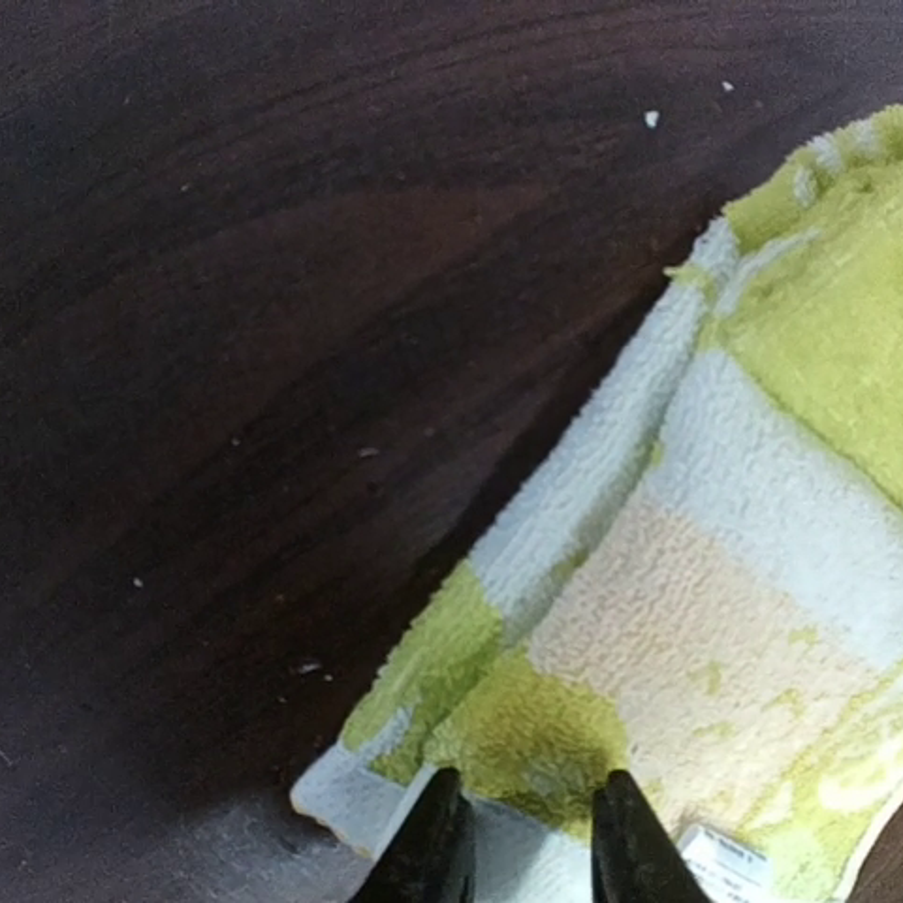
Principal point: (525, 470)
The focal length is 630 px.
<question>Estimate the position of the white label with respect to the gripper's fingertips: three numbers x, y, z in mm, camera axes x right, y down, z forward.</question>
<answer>(38, 24, 9)</answer>
